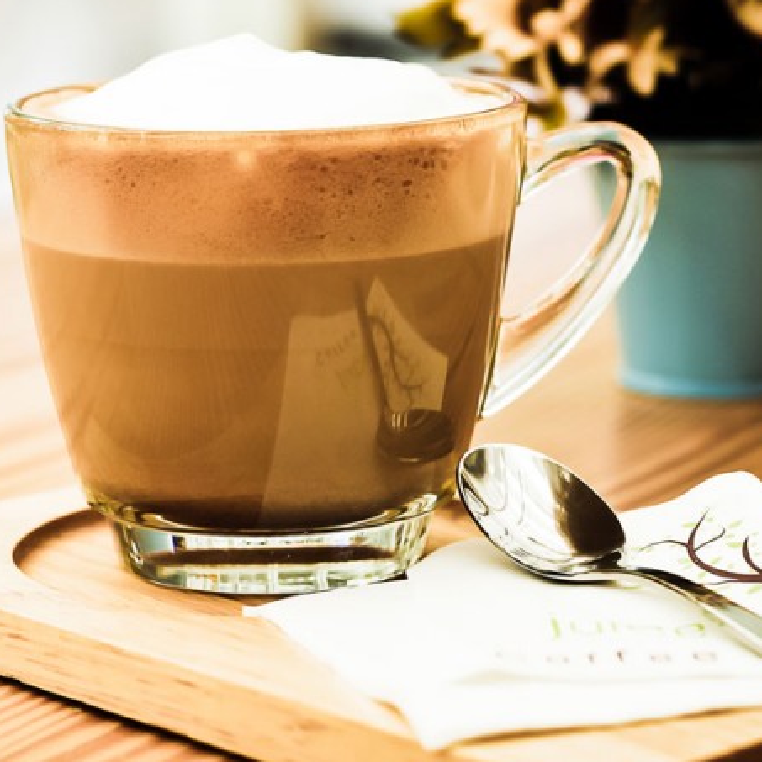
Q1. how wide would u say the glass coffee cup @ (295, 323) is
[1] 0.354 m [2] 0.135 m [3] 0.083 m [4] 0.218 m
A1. [3]

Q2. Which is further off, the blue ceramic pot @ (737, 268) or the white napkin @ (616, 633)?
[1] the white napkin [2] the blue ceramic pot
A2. [2]

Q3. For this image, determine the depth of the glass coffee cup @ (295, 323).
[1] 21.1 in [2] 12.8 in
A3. [1]

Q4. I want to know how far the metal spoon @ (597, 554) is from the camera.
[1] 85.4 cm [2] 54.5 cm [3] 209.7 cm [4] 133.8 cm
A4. [2]

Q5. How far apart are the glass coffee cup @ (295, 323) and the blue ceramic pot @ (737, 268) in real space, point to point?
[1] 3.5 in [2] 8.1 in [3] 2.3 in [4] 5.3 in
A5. [2]

